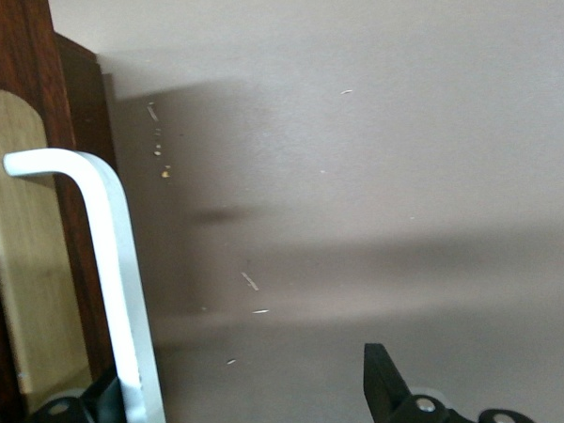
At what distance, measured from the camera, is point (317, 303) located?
0.863 feet

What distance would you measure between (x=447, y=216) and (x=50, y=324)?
23.0 cm

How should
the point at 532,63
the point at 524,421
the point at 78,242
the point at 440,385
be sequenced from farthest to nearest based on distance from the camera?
the point at 440,385 > the point at 532,63 > the point at 78,242 > the point at 524,421

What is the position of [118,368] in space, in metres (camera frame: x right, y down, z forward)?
(-0.056, 0.053, 0.123)

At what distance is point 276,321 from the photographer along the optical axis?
26.8 cm

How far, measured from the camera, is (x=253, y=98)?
253mm

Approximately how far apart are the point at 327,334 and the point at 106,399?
177 mm

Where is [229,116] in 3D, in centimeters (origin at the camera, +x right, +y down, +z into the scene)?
(-3.7, -6.7, 25.6)

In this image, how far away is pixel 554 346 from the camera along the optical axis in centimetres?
24.5

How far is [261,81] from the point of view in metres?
0.251

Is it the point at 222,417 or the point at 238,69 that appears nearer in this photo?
the point at 238,69

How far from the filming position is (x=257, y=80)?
0.251 meters

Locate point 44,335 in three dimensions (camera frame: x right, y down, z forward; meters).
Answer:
(-0.086, 0.045, 0.130)

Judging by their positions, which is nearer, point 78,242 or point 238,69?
point 78,242

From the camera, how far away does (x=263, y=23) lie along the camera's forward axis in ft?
0.810

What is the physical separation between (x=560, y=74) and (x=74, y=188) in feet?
0.936

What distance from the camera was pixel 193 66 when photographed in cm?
25.6

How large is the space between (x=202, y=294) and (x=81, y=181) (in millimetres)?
169

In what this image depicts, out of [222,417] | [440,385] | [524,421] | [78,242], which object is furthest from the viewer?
[222,417]

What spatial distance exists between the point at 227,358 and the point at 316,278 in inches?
3.67

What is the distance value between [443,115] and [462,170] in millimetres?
39

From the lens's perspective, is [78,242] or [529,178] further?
[529,178]

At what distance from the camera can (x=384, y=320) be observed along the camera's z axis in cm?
25.8
